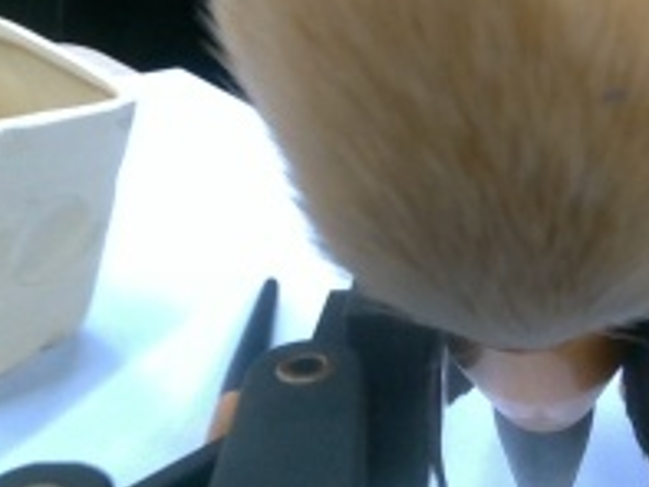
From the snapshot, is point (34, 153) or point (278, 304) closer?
point (34, 153)

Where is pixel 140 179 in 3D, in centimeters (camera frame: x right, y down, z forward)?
(-10.5, -3.9, 44.7)

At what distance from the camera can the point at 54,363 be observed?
30.3cm

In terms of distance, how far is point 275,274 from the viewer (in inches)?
15.82

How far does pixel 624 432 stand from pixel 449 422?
0.108m

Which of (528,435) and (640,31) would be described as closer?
(640,31)

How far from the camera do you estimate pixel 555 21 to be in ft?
0.150

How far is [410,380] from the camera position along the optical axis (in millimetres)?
81

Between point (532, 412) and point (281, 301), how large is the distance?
28.9 centimetres

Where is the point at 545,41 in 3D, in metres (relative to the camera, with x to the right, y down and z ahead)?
(0.015, -0.014, 0.046)

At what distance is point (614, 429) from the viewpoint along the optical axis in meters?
0.367

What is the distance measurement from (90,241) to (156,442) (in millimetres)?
78

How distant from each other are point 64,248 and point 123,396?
6.5 centimetres

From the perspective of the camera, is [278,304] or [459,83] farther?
[278,304]

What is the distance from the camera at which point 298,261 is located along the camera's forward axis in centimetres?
41.9

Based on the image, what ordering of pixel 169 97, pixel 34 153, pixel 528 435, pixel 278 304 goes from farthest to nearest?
pixel 169 97 > pixel 278 304 > pixel 34 153 > pixel 528 435

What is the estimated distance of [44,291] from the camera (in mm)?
275

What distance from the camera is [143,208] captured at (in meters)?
0.419

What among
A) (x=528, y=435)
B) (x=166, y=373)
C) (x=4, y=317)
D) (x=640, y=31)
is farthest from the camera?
(x=166, y=373)

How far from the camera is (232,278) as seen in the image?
15.29 inches

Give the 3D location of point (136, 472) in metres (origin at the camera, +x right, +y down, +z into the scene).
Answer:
(-0.063, 0.079, 0.269)
